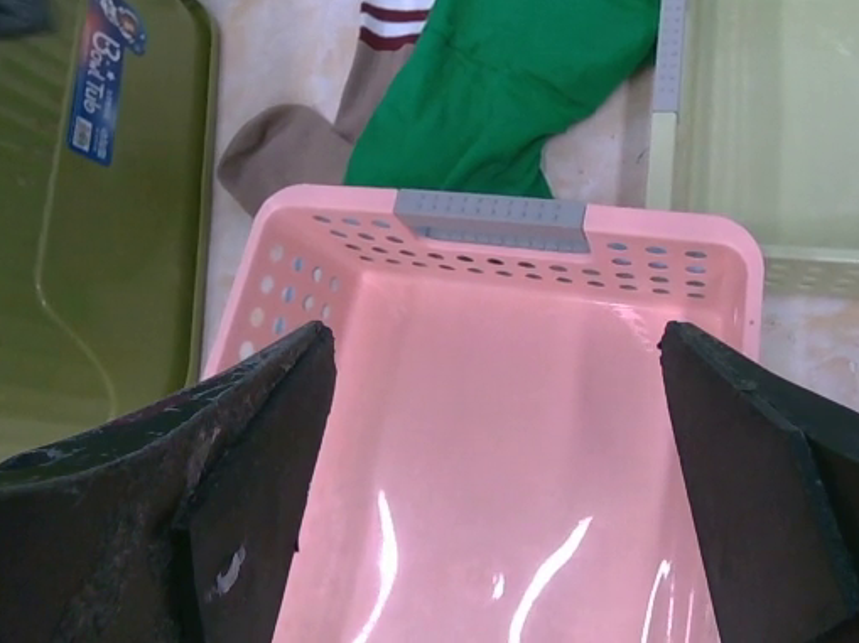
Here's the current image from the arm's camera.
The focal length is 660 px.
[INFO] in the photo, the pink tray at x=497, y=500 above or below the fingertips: Below.
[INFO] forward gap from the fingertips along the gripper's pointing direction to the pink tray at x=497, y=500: 1.1 inches.
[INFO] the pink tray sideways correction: Left by 0.2 inches.
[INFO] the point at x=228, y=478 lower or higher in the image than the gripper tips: Lower.
